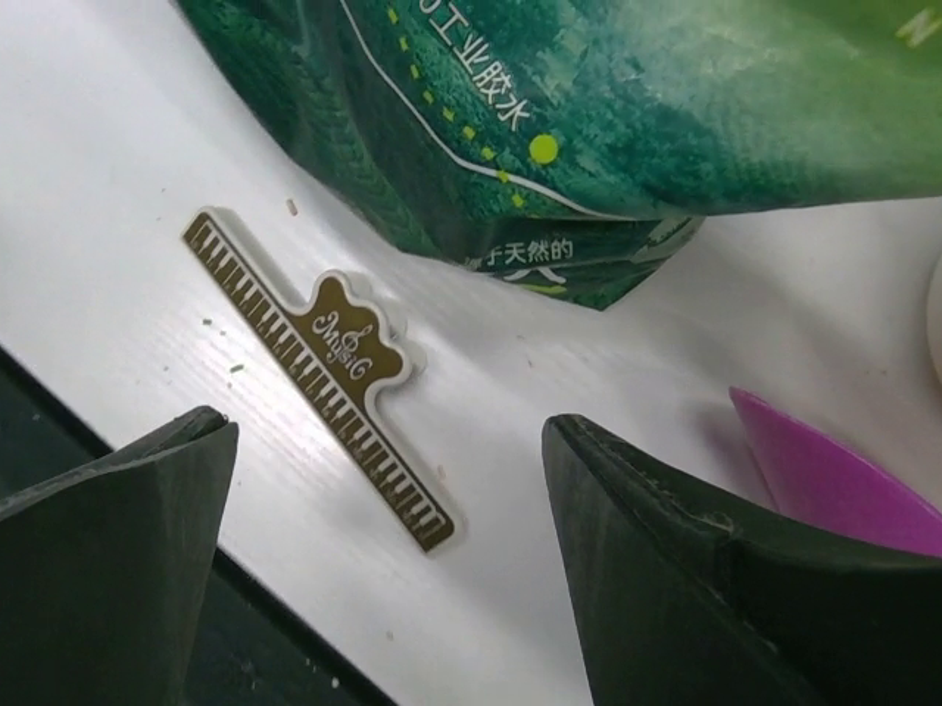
(1) If the magenta plastic scoop near (x=832, y=491) were pushed a little toward the right edge of the frame, would it get farther from the centre? Answer in JSON.
Solution: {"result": "yes"}
(2) If the wrist turned the camera toward the magenta plastic scoop near (x=832, y=491), would it be turning right or left? Answer in JSON.
Solution: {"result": "right"}
